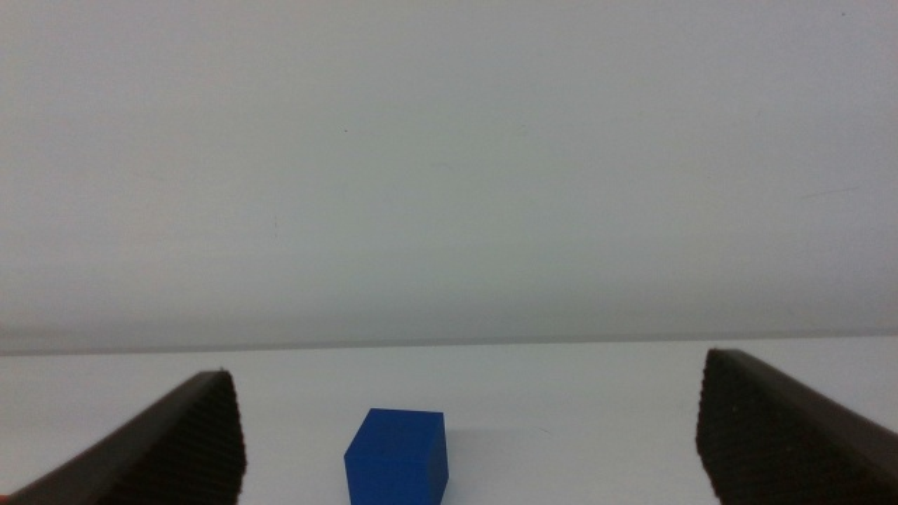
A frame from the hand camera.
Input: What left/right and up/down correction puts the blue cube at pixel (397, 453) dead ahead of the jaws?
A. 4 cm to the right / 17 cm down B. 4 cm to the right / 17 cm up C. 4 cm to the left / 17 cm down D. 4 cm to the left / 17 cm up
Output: C
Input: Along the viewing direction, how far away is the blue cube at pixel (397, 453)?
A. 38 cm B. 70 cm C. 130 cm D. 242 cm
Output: A
